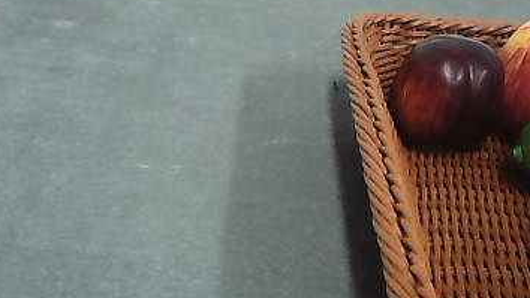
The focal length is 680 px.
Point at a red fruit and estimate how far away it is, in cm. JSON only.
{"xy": [445, 90], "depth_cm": 36.6}
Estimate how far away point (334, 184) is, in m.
0.371
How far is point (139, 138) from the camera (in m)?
0.391
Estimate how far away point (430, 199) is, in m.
0.354
